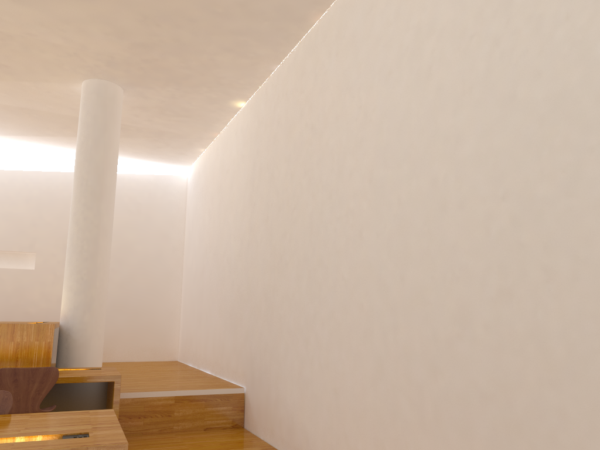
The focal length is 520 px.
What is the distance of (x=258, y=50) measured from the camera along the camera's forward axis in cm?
474

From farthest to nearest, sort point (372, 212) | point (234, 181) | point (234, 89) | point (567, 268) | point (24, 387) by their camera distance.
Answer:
point (234, 181) > point (234, 89) > point (24, 387) > point (372, 212) > point (567, 268)

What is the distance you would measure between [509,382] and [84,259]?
4.31m

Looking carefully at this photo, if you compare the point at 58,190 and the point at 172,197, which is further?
the point at 172,197

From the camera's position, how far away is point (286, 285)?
4.36 meters

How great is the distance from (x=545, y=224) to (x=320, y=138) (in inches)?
87.9

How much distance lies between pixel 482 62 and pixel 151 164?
725 cm

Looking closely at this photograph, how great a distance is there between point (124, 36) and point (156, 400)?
3.33 metres

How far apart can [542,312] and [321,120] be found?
96.0 inches

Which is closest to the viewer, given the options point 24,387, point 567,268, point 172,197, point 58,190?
point 567,268

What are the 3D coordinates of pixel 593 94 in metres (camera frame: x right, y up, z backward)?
(1.03, 0.46, -1.83)

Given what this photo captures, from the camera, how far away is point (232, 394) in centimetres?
509

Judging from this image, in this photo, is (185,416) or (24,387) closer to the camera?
(24,387)

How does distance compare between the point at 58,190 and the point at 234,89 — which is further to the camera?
the point at 58,190

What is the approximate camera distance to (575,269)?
1.84 meters

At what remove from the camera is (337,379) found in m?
3.41

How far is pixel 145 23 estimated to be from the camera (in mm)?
4418

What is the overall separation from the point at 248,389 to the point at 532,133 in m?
3.87

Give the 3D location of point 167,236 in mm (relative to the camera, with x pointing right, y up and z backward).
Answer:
(-2221, -192, -8736)

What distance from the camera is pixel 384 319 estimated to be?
295 centimetres

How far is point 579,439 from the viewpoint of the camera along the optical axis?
5.81 feet

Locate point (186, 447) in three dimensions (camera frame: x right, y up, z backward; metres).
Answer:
(-0.93, -1.82, -4.25)

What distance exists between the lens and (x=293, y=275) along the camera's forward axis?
4.25 metres
